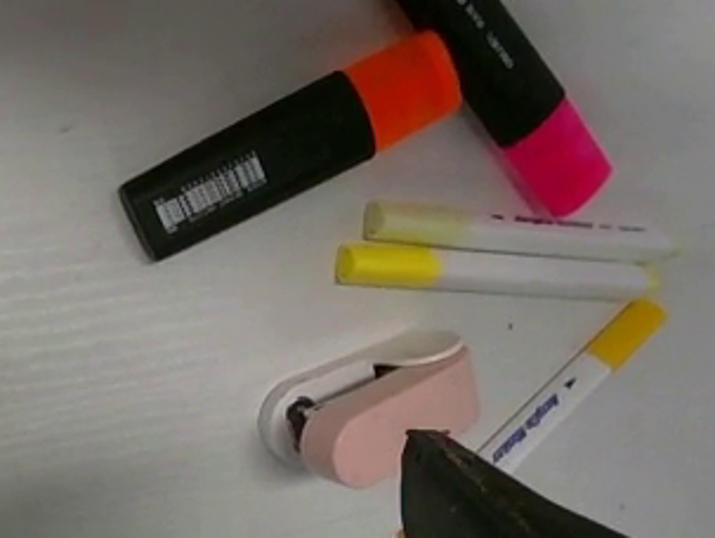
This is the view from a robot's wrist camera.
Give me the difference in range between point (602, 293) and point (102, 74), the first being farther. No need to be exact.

Point (602, 293) is 9 cm farther back.

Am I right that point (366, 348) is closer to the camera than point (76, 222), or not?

no

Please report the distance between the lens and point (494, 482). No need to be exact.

Depth: 12 cm.

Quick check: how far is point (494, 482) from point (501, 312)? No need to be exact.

About 21 cm.

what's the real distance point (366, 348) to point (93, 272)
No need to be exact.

Roughly 9 cm.

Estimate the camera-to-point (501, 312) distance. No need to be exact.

Approximately 33 cm.

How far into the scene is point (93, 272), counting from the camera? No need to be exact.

25 cm.

